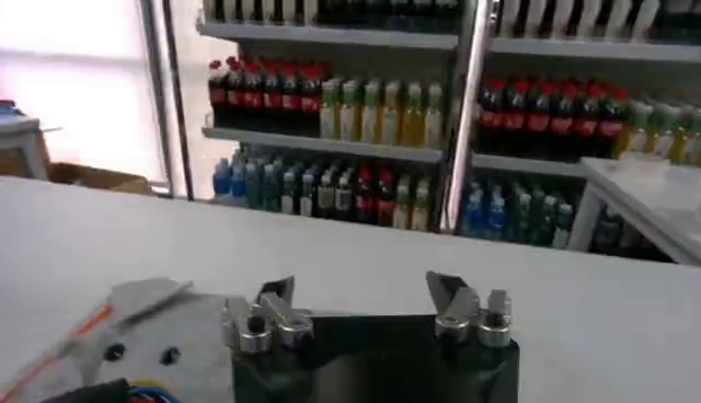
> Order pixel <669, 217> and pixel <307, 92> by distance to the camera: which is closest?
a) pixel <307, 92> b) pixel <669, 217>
b
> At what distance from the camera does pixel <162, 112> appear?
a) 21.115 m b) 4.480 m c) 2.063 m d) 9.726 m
c
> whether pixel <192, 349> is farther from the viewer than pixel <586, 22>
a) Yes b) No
b
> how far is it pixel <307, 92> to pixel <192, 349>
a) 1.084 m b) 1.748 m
a
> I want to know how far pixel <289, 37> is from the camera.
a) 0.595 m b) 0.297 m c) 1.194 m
c
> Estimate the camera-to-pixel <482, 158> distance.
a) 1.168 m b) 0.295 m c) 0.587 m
a
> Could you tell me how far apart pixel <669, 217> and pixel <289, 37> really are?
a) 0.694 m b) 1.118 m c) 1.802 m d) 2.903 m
b
